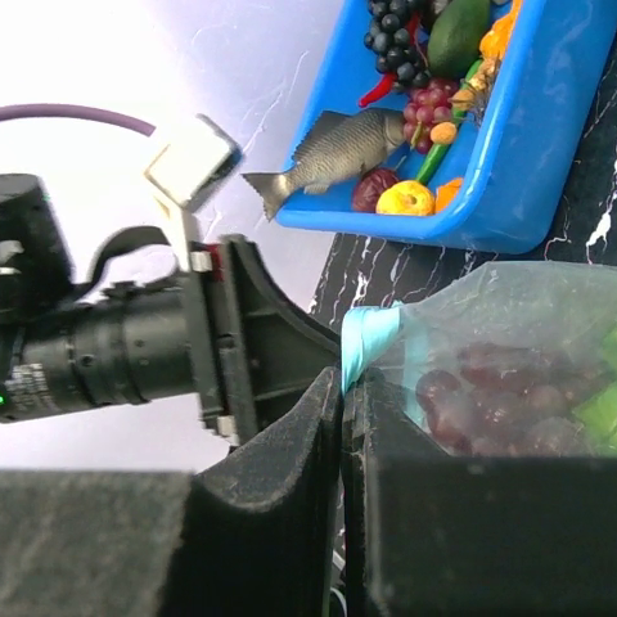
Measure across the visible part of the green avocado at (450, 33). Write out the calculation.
Physical span ≈ 4.9 cm
Edge pixels: (434, 27), (478, 44)
Apparent span = √((478 - 434)² + (44 - 27)²) = 47 px
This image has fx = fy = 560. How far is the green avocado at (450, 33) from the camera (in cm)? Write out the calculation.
Distance = focal length · physical span / apparent span = 560 · 4.9 / 47 = 58.4 cm
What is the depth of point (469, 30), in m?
0.56
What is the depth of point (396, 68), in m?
0.59
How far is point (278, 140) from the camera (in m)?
0.71
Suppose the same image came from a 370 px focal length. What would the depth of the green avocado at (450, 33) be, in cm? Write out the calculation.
Distance = focal length · physical span / apparent span = 370 · 4.9 / 47 = 38.6 cm
